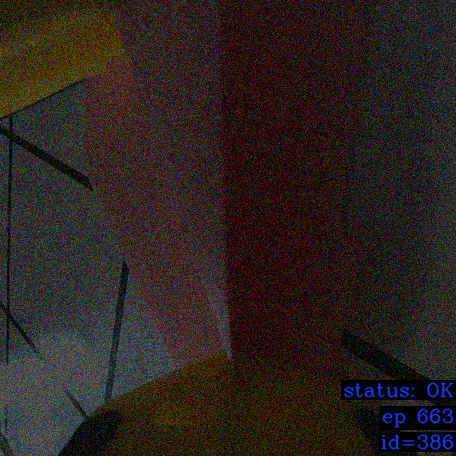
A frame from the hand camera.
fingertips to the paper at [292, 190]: 1.8 inches
